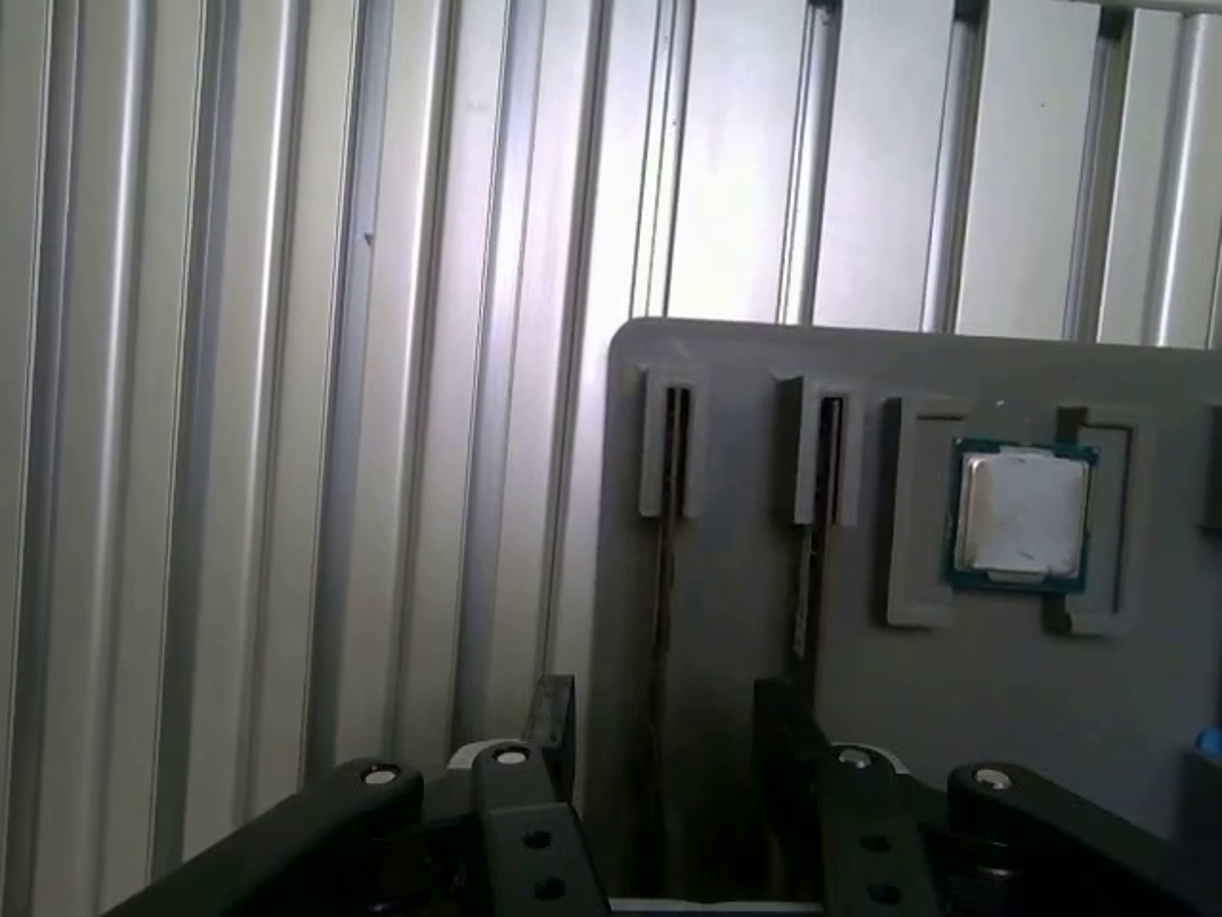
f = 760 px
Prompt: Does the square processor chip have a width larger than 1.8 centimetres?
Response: Yep.

